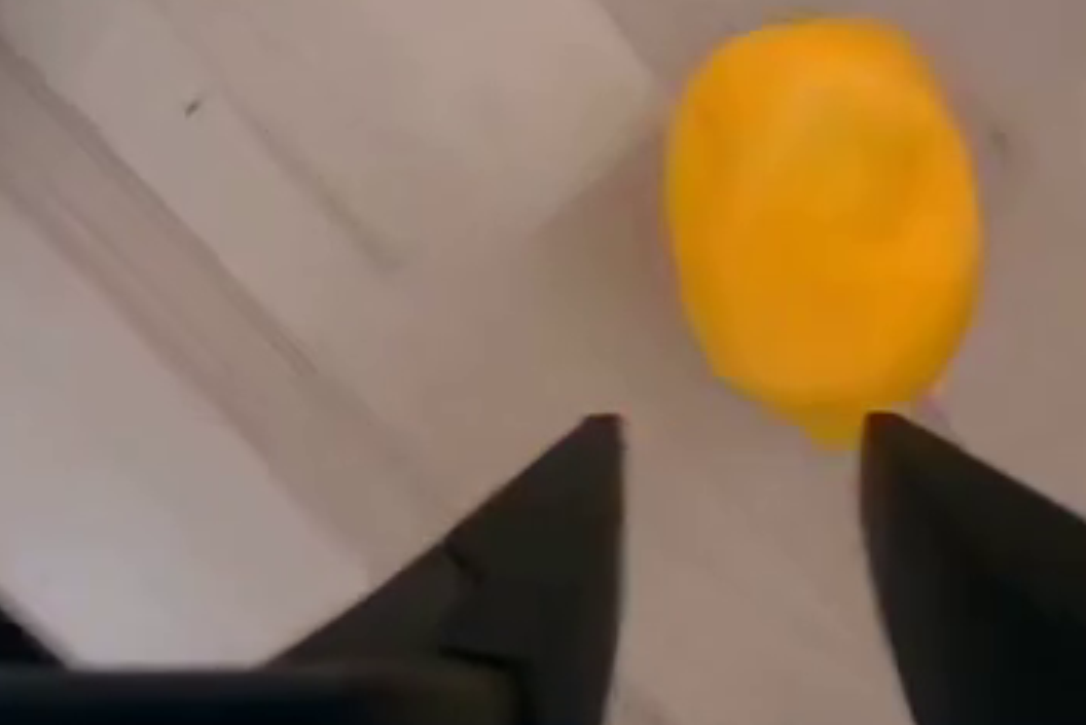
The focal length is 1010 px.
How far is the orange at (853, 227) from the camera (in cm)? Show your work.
True size ≈ 4.9 cm
Endpoints: (676, 255), (975, 209)
Size in the image = √((975 - 676)² + (255 - 209)²) = 303 px
Distance from the camera = focal length · true size / size in the image = 1010 · 4.9 / 303 = 16.3 cm
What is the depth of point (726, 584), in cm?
22.8
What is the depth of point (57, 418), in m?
0.21
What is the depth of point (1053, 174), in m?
0.21
